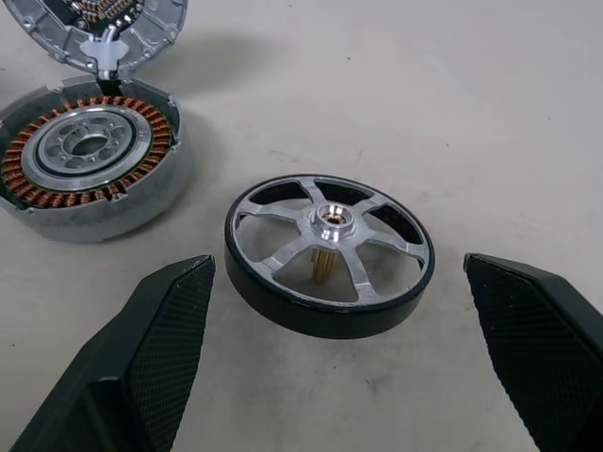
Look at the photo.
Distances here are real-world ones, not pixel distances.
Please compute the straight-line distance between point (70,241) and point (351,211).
12.4 centimetres
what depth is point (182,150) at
17.4 centimetres
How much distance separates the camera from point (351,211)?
15.3 centimetres
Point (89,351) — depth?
6.0 centimetres
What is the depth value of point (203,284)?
9.4 centimetres
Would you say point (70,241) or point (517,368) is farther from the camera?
point (70,241)
